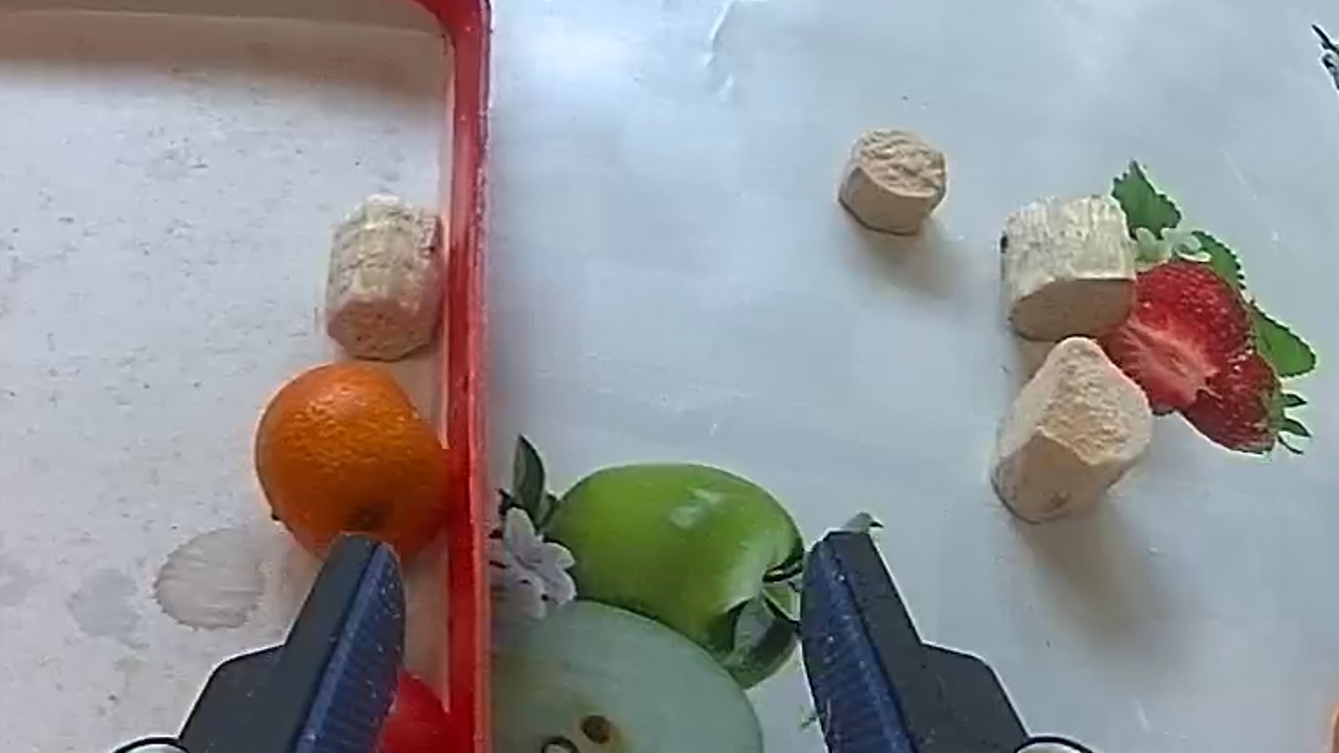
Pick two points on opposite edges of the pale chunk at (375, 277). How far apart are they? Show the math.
Actual span ≈ 2.4 cm
Opposite edges: (327, 273), (444, 284)
Span in the image = √((444 - 327)² + (284 - 273)²) = 118 px
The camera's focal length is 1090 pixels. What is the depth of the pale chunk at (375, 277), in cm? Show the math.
Depth = focal length × actual span / span in the image = 1090 × 2.4 / 118 = 22.2 cm
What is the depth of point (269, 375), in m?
0.22
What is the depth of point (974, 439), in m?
0.23
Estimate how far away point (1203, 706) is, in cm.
19.5
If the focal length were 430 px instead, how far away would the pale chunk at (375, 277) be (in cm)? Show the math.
Depth = focal length × actual span / span in the image = 430 × 2.4 / 118 = 8.7 cm
